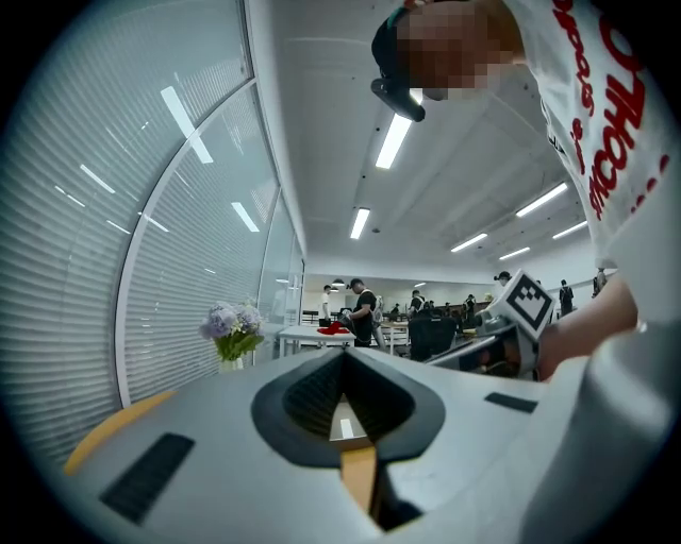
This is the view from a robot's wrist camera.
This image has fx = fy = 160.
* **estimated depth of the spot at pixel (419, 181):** 270 cm
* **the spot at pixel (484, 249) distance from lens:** 443 cm
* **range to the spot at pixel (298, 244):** 300 cm
